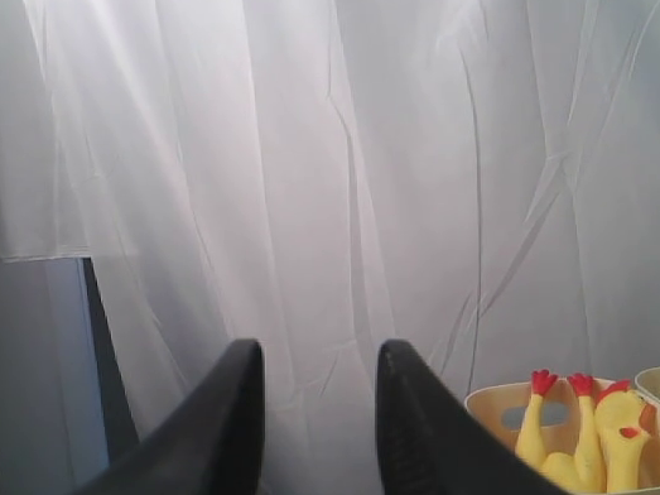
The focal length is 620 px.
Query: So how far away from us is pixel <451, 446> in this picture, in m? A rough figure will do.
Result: 0.08 metres from the camera.
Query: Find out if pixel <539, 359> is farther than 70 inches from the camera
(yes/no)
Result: No.
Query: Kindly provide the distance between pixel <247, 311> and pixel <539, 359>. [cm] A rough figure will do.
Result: Around 40 centimetres.
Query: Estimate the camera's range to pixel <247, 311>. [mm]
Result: It's roughly 874 millimetres from the lens.
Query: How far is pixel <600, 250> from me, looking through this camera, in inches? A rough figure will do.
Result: Estimated at 32 inches.
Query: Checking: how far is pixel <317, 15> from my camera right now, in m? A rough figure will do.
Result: I'd say 0.78 metres.
